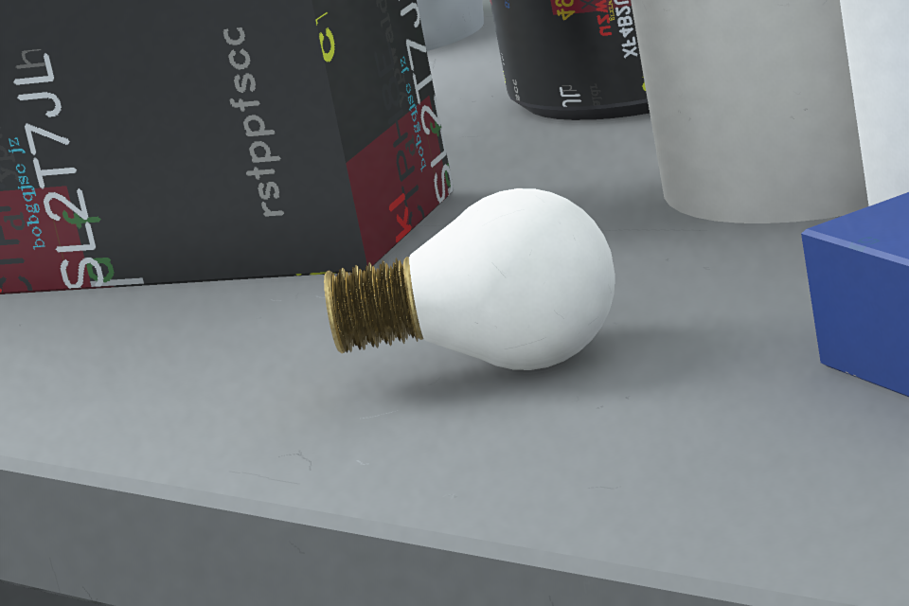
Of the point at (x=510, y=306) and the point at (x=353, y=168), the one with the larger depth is the point at (x=353, y=168).
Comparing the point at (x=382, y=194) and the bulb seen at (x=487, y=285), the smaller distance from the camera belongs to the bulb seen at (x=487, y=285).
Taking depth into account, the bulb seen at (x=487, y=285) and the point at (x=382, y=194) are 11.1 cm apart.
